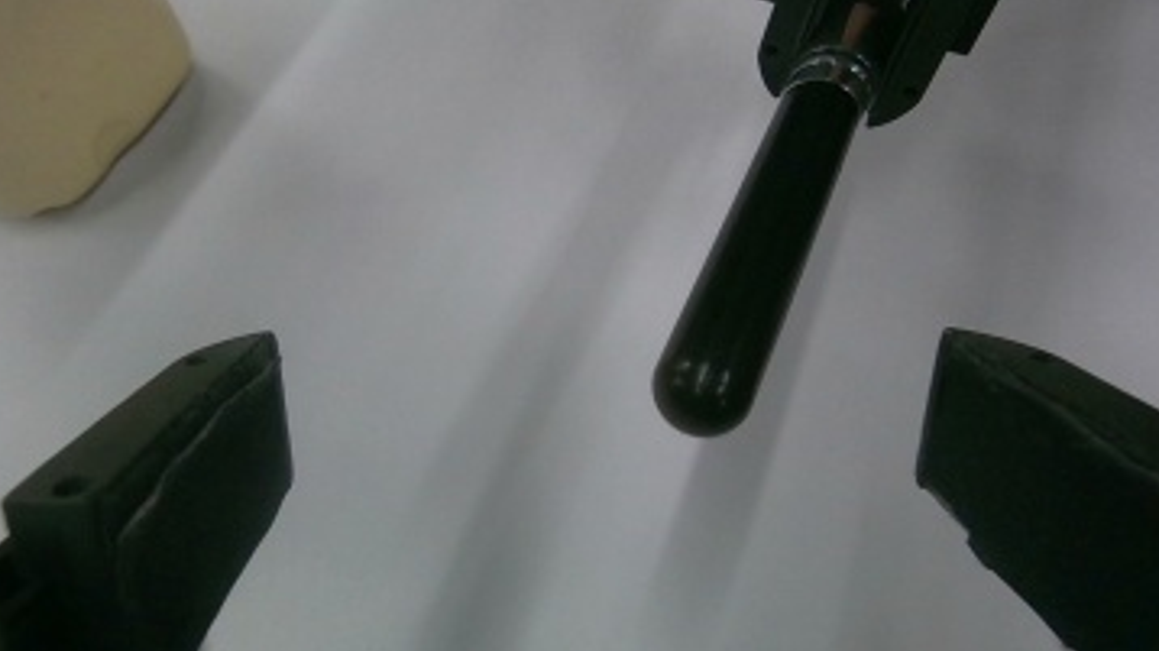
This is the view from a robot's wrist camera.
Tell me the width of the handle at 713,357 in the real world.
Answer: 1.5 centimetres
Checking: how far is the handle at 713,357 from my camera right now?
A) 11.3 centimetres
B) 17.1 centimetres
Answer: A)
